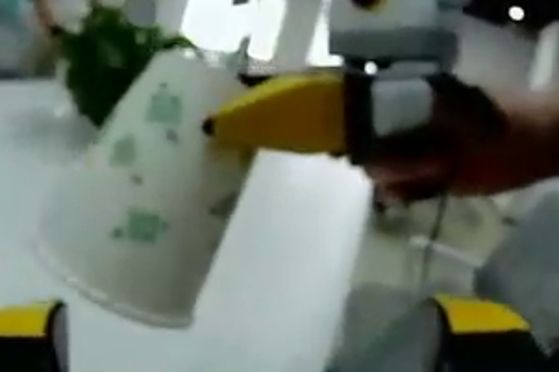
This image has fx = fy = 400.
[request] Which one is deeper in the image, the paper cup at (132,223) or the green plant?
[reply] green plant
[request] I'm about to grab the paper cup at (132,223). How wide is it? Use inches. Just the number.
[reply] 2.0
